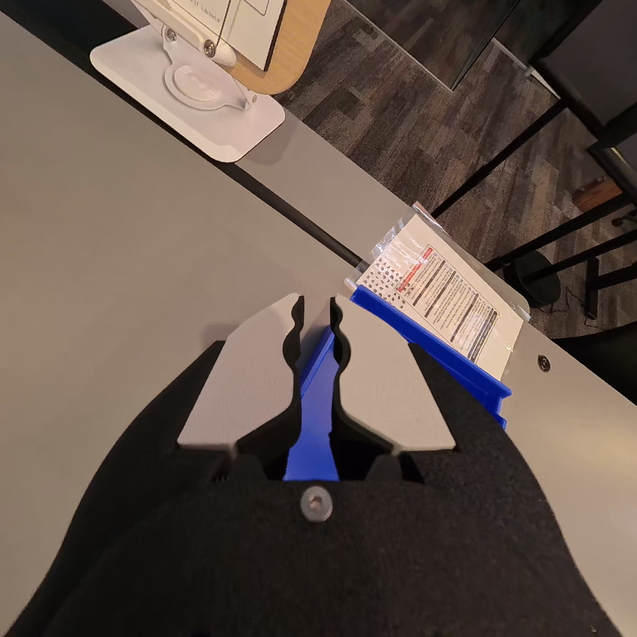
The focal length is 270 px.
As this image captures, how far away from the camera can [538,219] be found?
1.935 metres

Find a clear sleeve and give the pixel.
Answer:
(448,293)

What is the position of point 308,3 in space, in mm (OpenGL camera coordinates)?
(-8, 259, -220)

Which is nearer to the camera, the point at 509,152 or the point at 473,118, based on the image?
the point at 509,152

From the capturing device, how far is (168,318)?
0.299m

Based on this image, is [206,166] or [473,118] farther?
[473,118]

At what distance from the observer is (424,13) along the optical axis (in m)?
2.289

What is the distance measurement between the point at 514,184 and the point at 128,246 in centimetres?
250.3

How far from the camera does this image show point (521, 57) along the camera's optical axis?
2673 mm

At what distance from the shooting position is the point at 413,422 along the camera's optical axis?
2.67 inches

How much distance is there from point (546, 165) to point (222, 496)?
316.2 centimetres

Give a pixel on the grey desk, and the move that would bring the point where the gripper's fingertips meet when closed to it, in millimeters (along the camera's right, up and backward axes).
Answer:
[103, 241], offset (-239, 76, -156)

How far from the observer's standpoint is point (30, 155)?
0.298 meters

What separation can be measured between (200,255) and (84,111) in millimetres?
229

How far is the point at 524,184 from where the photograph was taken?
2006mm

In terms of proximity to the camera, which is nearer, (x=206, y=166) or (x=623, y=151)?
(x=206, y=166)

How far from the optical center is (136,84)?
360mm

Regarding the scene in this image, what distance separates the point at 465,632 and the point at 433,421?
0.121 ft

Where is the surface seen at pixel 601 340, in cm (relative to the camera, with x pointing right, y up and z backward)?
(71.6, -5.5, -67.5)
